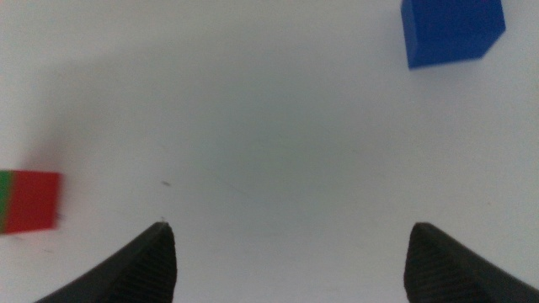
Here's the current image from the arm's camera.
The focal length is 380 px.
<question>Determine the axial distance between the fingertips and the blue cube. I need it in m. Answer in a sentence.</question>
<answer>The forward offset of the blue cube from the gripper's fingertips along the gripper's axis is 0.143 metres.</answer>
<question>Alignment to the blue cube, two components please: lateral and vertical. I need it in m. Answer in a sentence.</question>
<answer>To line the gripper up with the blue cube, it should move 0.104 metres to the right and 0.063 metres up.</answer>
